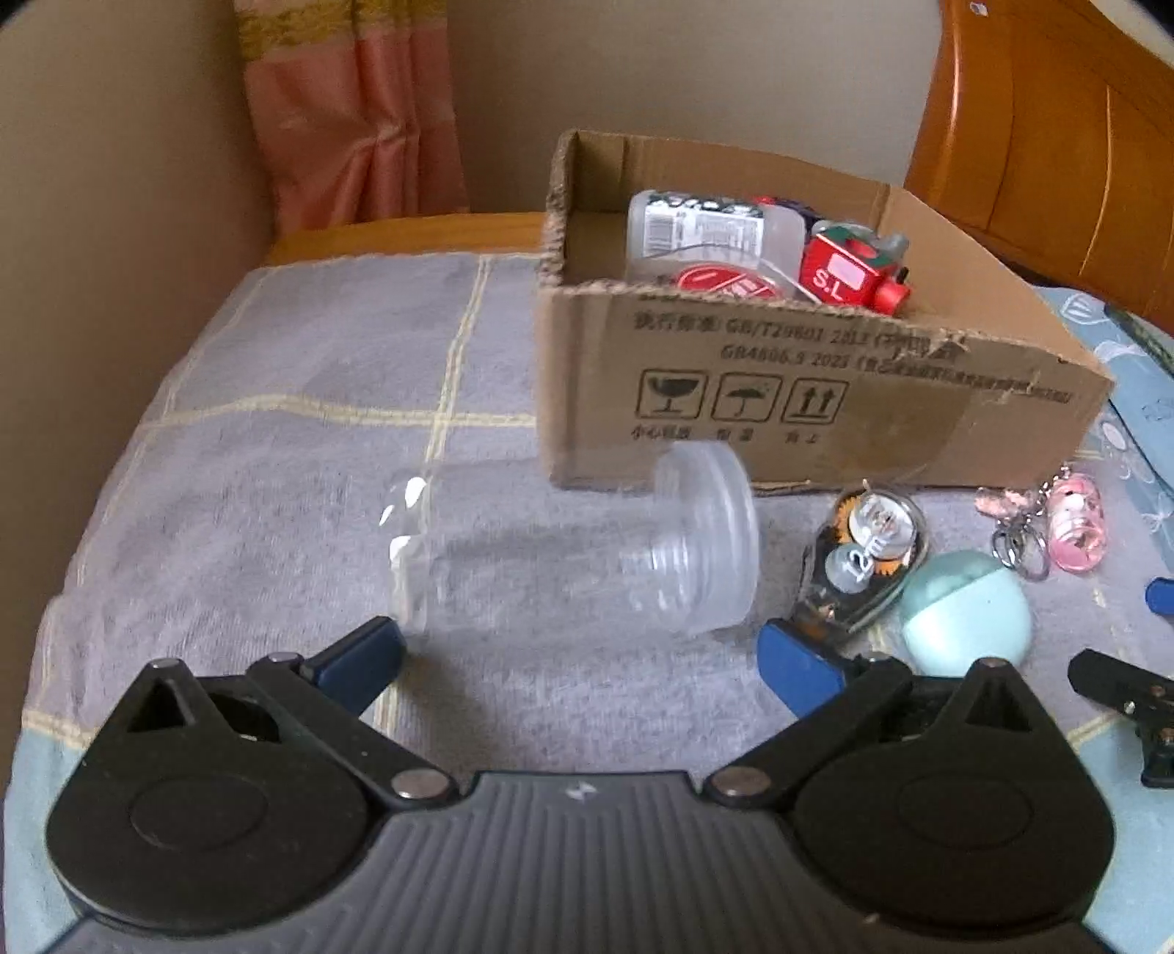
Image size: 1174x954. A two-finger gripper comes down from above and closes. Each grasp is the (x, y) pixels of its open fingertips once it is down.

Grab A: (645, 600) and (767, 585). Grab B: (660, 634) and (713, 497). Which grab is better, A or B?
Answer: A

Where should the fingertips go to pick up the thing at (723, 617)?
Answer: [[594, 550], [778, 532]]

